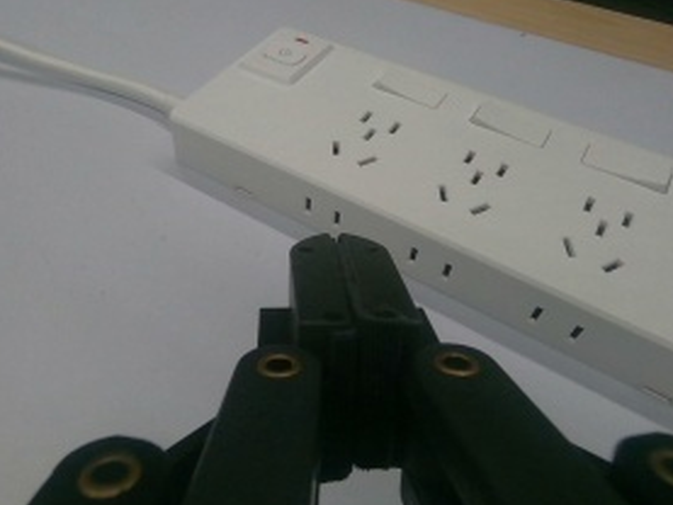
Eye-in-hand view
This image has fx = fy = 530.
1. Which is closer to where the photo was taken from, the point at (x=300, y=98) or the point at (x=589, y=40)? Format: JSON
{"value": "point at (x=300, y=98)"}
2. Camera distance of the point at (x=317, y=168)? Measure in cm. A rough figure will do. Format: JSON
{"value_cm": 19}
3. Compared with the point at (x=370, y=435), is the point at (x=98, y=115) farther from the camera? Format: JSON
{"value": true}
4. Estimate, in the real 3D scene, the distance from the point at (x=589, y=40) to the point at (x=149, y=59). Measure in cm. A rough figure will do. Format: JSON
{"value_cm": 27}
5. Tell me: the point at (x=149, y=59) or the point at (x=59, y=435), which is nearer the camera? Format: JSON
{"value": "point at (x=59, y=435)"}
